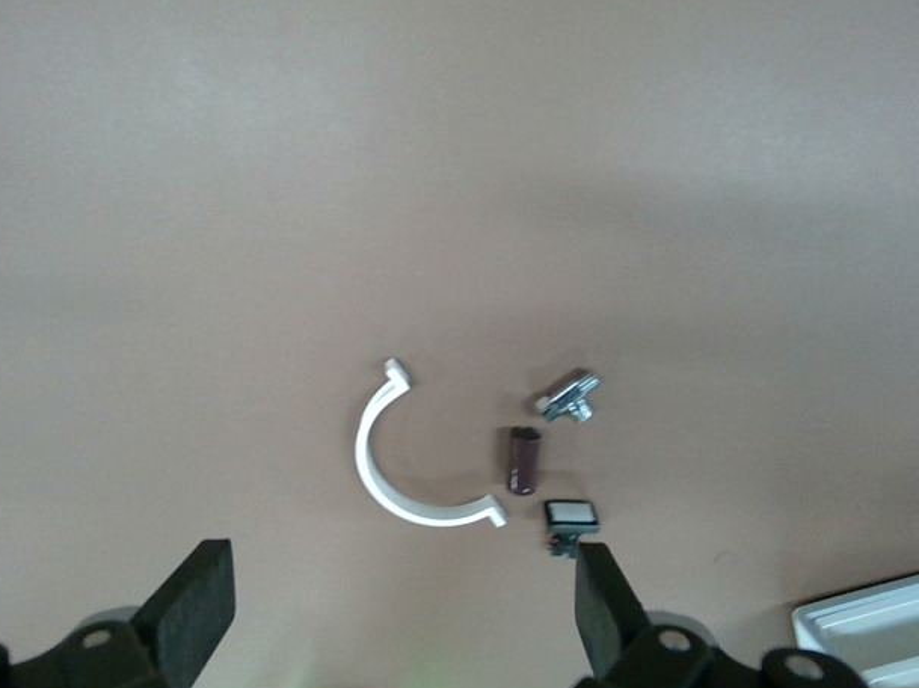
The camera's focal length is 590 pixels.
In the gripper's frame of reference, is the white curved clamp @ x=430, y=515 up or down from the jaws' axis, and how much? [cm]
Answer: Down: 13.4 cm.
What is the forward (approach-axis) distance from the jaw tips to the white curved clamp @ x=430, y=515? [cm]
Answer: About 41.0 cm.
